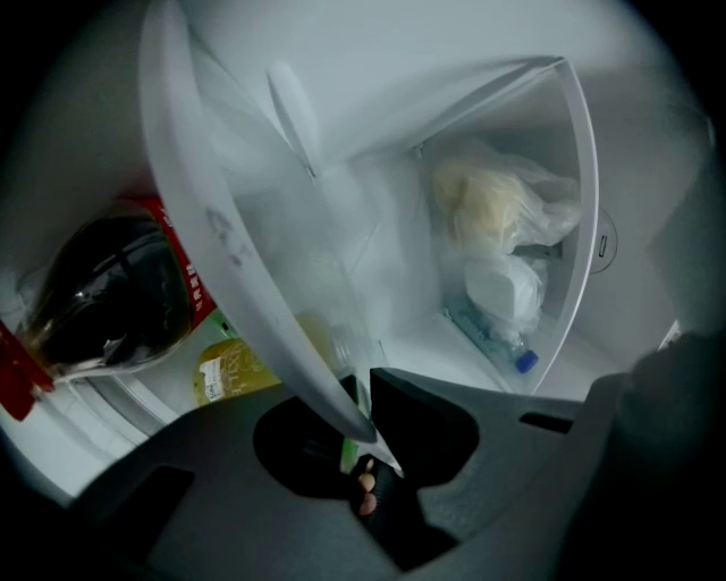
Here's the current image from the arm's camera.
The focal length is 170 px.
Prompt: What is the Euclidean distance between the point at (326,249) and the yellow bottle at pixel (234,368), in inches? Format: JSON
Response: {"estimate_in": 9.9}

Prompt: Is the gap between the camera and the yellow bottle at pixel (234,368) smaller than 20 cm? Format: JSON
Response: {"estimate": true}

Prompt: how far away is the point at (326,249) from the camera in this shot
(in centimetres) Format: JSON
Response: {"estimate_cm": 32.0}

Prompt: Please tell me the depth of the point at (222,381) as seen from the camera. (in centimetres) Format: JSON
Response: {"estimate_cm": 11.2}

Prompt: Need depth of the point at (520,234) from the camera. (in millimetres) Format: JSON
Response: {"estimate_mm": 181}

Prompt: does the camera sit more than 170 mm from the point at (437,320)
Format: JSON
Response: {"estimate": true}

